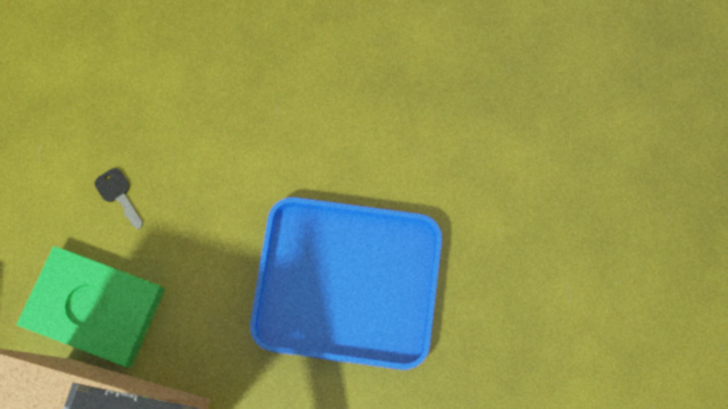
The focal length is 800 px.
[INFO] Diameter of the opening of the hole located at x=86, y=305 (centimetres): 3.0
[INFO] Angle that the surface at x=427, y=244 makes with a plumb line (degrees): 90
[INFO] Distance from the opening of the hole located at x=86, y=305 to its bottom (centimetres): 0.6
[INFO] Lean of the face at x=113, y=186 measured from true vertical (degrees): 90
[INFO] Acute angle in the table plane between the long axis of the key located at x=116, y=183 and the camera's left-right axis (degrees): 56
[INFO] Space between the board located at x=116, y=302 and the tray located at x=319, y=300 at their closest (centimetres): 6.8
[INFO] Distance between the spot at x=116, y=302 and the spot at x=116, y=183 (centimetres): 9.3
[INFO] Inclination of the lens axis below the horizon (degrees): 76
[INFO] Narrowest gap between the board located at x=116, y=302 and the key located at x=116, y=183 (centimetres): 3.3
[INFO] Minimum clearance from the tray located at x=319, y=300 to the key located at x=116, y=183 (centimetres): 9.4
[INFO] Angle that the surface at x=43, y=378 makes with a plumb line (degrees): 90
